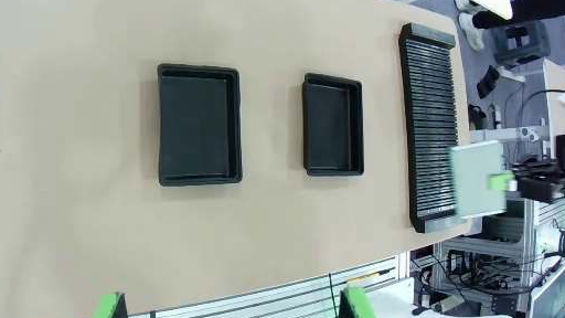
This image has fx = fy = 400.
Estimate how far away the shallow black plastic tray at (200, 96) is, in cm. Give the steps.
True size ~ 12.9 cm
Opposite edges: (161, 125), (239, 124)
Size in the image = sqrt((239 - 161)**2 + (125 - 124)**2) = 78 px
Distance = focal length * true size / size in the image = 400 * 12.9 / 78 = 66.2 cm
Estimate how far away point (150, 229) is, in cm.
62.5
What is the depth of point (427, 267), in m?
2.026
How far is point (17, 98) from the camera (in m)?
0.534
